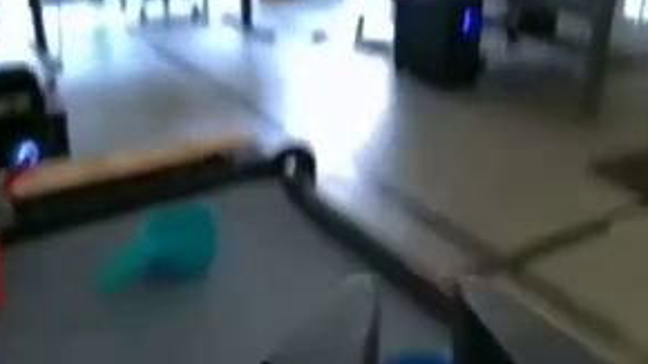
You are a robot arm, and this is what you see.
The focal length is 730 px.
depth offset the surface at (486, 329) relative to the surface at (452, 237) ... -2.39 m
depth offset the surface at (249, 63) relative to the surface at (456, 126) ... 0.75 m
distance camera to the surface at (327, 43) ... 4.76 m
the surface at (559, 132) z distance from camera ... 3.46 m
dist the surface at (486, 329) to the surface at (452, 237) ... 2.43 m
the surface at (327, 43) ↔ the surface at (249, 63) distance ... 0.73 m
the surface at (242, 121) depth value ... 3.37 m
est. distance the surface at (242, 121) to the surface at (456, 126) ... 1.01 m
